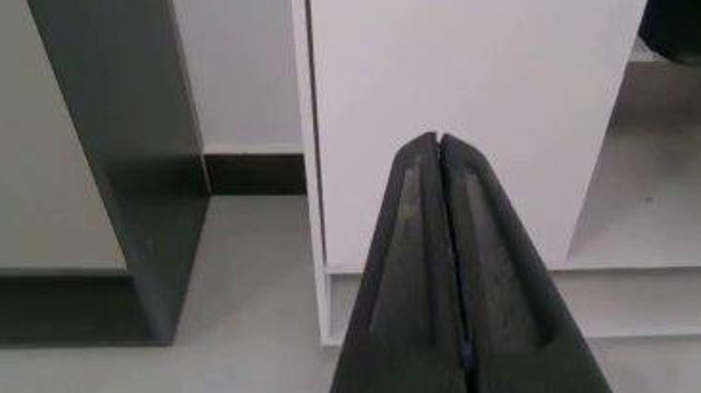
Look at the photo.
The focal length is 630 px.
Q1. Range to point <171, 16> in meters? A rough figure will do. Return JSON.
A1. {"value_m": 0.51}

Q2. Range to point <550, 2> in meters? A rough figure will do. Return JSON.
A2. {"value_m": 0.30}

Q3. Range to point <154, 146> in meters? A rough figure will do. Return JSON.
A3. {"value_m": 0.46}

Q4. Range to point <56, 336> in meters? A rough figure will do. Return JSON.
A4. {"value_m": 0.49}

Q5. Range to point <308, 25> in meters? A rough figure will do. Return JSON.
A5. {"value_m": 0.31}

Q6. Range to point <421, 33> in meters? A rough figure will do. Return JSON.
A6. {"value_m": 0.31}

